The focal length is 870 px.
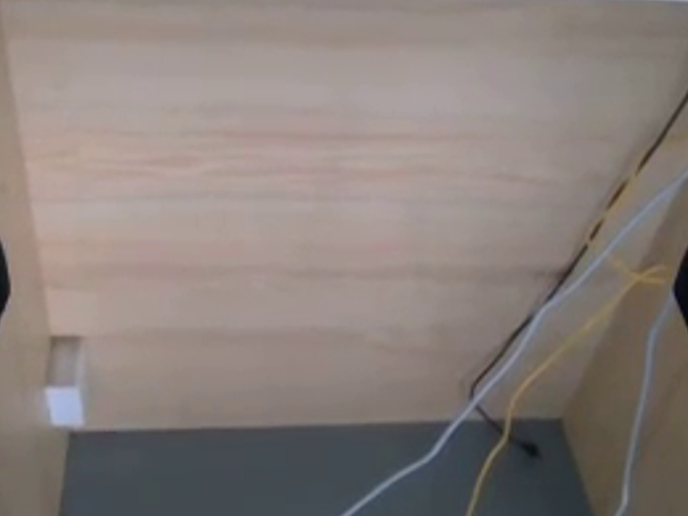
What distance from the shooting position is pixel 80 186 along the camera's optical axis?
92.2 cm

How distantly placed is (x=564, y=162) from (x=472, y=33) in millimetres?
209

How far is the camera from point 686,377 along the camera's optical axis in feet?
3.442

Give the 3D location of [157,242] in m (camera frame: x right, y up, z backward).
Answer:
(-0.208, 0.014, -0.992)

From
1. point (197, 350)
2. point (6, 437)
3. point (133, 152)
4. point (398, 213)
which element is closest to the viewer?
point (6, 437)

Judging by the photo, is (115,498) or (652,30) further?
(115,498)

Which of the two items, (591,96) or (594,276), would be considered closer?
(591,96)

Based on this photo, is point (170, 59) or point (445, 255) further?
point (445, 255)

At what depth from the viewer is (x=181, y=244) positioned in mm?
1001

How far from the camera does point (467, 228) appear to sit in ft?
3.462

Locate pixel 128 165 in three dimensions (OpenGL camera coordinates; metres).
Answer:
(-0.221, 0.093, -0.913)

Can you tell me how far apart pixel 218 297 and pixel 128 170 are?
0.714ft

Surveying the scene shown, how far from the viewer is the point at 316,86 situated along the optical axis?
88.8 centimetres

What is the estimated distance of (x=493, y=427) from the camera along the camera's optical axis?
1.301m

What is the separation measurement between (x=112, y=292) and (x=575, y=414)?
2.234ft

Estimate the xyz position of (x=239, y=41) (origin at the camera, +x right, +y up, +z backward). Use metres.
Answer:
(-0.097, 0.201, -0.840)

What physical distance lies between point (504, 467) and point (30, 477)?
0.663 m

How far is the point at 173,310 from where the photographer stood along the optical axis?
3.513ft

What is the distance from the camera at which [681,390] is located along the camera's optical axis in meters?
1.051

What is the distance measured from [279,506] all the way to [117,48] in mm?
652

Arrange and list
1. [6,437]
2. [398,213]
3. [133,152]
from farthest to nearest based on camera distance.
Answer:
[398,213] > [133,152] > [6,437]

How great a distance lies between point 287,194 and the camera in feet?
3.203

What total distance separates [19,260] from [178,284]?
211 millimetres
